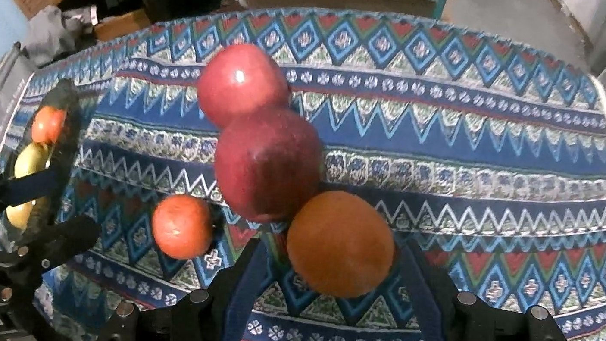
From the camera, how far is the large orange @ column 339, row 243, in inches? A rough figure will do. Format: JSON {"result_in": 5}
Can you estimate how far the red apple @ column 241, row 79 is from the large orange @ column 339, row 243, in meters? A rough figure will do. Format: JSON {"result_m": 0.11}
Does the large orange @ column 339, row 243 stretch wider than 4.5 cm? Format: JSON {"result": true}
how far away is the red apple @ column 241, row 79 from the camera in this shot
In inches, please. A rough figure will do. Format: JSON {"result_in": 6}
